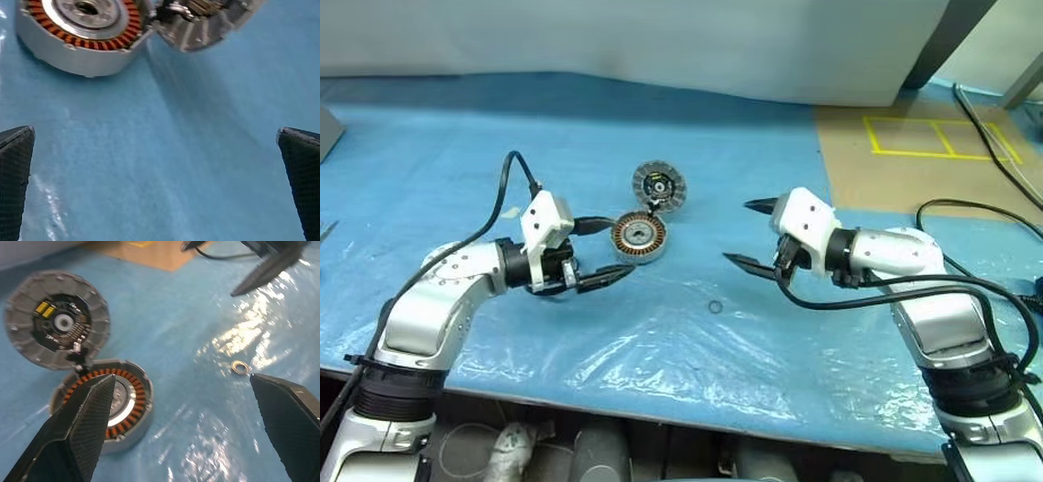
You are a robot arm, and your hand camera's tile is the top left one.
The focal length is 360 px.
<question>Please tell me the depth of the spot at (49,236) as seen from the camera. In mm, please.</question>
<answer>Roughly 177 mm</answer>
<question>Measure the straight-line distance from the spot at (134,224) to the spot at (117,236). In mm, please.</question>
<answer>Roughly 13 mm</answer>
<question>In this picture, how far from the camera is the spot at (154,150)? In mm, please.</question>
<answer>Roughly 230 mm</answer>
